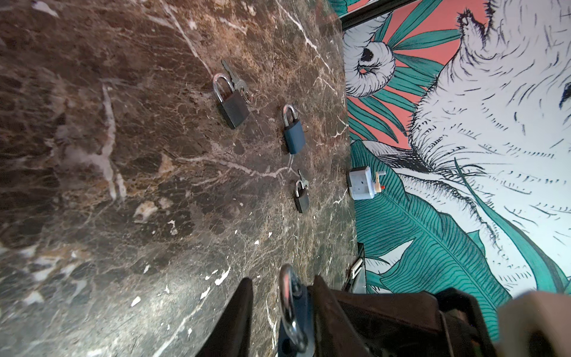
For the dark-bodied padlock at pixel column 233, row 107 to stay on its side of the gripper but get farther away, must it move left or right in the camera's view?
left
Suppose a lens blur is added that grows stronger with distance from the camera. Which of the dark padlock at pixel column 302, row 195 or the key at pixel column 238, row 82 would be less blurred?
the key
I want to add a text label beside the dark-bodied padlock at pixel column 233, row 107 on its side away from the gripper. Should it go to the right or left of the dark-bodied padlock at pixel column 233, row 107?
left
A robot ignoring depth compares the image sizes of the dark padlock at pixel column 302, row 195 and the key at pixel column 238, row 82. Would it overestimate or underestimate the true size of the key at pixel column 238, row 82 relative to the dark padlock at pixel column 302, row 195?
overestimate
